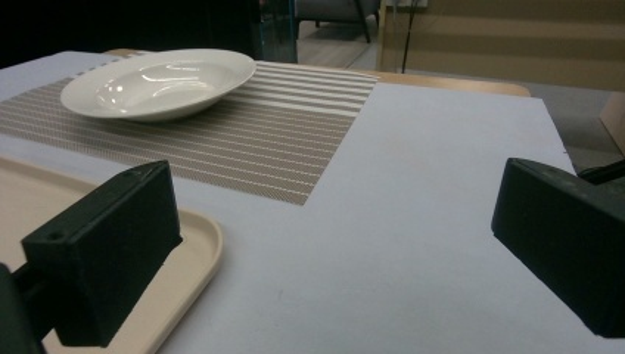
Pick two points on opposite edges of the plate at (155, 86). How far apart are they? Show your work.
True size ~ 19.9 cm
Edge pixels: (60, 98), (252, 74)
Apparent size = sqrt((252 - 60)**2 + (98 - 74)**2) = 193 px
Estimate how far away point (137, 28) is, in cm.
118.2
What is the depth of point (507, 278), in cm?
18.0
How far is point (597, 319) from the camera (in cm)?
6.0
